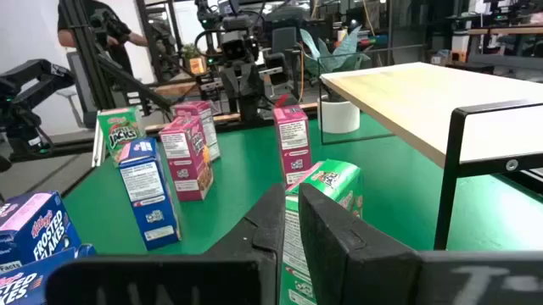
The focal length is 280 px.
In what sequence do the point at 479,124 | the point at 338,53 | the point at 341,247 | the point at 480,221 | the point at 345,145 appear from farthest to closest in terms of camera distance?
the point at 338,53 → the point at 345,145 → the point at 480,221 → the point at 479,124 → the point at 341,247

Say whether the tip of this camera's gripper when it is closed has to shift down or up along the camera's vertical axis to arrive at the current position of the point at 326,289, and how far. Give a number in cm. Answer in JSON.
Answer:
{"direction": "down", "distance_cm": 1.8}

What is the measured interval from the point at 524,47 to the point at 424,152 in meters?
4.131

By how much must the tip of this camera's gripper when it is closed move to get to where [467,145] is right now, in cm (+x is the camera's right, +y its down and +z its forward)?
(10.9, -2.2, 5.8)

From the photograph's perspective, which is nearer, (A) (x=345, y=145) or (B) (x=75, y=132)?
(A) (x=345, y=145)

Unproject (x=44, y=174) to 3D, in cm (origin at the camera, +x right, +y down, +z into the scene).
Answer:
(-51.3, 5.4, 62.2)

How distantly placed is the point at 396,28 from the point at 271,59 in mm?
4814

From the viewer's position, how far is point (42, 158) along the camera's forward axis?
0.729 metres

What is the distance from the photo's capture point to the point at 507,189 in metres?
0.384

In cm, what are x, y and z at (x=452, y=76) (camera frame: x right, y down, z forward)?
(25.0, -10.3, 37.8)

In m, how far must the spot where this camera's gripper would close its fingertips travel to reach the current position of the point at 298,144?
0.285

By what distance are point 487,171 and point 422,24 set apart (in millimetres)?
5317

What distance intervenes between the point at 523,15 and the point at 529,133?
4.285 m

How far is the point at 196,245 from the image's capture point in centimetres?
34.8

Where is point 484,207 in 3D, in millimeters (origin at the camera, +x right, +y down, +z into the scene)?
(274, 73, 354)

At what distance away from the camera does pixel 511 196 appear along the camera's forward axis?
0.368 m

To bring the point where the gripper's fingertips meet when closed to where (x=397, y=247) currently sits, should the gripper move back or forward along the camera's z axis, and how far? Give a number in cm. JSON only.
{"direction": "back", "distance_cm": 4.9}

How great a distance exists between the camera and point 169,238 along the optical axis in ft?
1.147

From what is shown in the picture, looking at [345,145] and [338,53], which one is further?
[338,53]

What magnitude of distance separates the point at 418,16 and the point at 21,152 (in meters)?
5.267

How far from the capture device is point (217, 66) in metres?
0.572

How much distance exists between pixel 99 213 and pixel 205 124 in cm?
23.5

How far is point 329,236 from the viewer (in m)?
0.068

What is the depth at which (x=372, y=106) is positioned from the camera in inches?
11.63

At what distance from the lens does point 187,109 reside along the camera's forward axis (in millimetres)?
537

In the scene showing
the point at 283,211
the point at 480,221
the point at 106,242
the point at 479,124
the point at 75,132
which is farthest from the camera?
the point at 75,132

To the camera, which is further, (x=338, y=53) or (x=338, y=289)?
(x=338, y=53)
